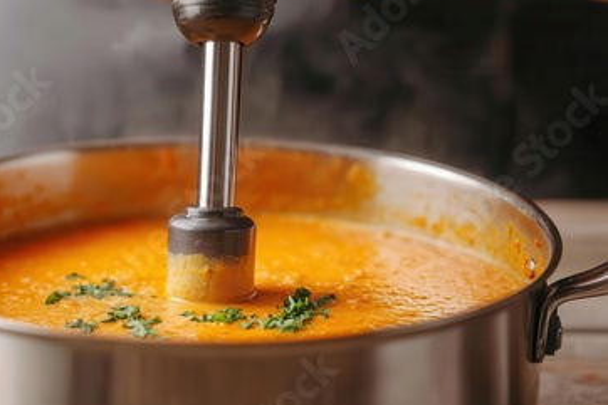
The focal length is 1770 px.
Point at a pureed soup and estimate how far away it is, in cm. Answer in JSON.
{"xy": [283, 299], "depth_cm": 68.7}
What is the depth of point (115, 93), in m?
0.953
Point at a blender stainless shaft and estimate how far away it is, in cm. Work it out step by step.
Position in the image: (219, 125)
Opposite edges: (215, 207), (224, 42)
Size in pixels = √((224 − 215)² + (207 − 42)²) = 165 px
Physical size ≈ 6.1 cm
Depth = focal length × physical size / size in pixels = 1770 × 6.1 / 165 = 65.4 cm
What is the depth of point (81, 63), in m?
0.954
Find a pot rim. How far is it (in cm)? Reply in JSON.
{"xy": [193, 345], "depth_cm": 54.5}
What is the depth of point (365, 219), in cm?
80.7
